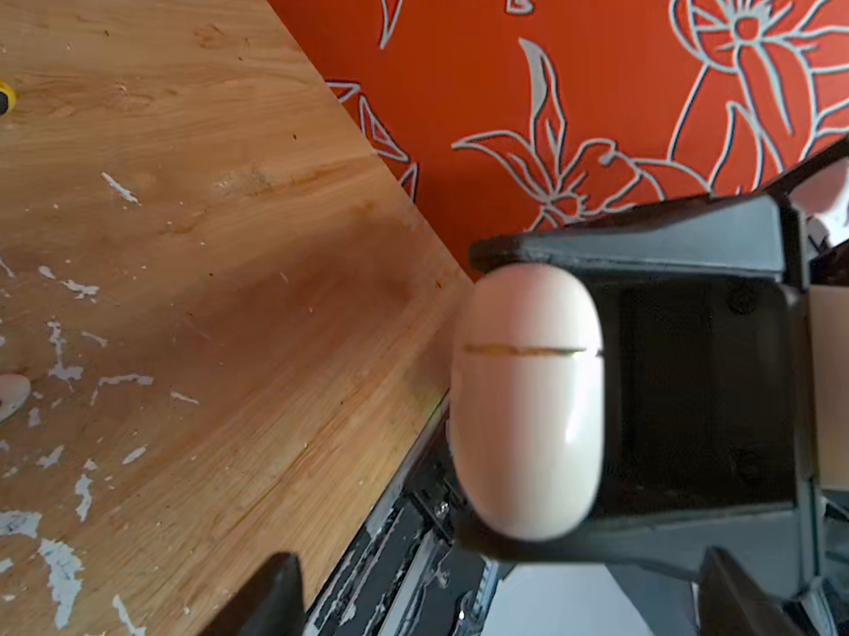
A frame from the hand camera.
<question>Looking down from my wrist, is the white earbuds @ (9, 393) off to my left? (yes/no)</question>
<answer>Yes</answer>
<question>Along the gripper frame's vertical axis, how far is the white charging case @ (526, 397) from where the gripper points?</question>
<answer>Up 1.2 in</answer>
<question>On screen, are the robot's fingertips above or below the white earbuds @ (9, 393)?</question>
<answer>Below</answer>
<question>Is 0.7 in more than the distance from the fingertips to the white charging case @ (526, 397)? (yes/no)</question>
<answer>No</answer>
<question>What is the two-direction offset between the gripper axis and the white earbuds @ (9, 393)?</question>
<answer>Left 9.7 in and down 4.0 in</answer>
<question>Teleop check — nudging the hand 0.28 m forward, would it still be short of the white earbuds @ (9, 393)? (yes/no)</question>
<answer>No</answer>
